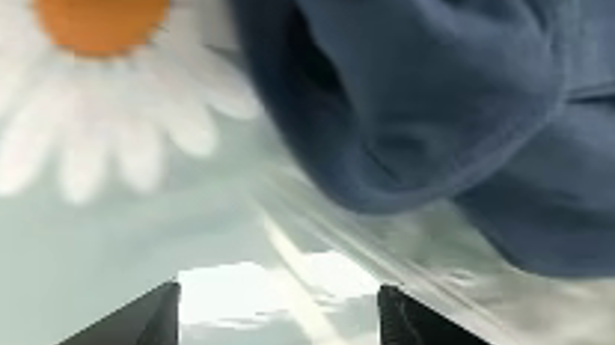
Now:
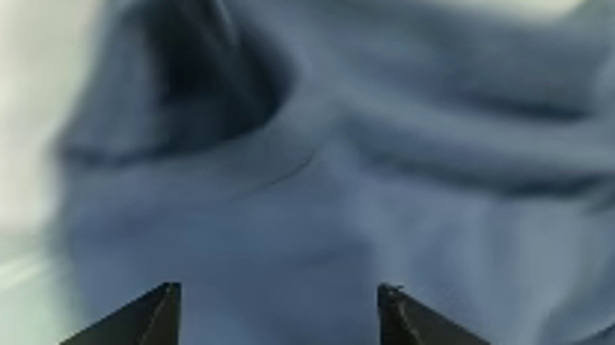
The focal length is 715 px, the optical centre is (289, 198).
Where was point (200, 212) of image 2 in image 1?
out of view
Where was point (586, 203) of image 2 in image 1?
out of view
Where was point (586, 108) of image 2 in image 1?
out of view
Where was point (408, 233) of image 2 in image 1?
out of view
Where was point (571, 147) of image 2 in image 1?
out of view
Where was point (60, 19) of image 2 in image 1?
out of view
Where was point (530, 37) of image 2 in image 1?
out of view
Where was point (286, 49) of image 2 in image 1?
out of view
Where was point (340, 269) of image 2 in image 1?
out of view
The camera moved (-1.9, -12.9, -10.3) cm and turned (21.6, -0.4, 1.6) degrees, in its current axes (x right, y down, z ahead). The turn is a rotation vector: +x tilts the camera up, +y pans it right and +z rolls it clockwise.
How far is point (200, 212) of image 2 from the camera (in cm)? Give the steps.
Match in image 1: out of view, so can't triangulate
Depth by eye ≈ 30.1 cm
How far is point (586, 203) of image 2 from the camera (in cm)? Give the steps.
Match in image 1: out of view, so can't triangulate
Depth by eye ≈ 42.3 cm
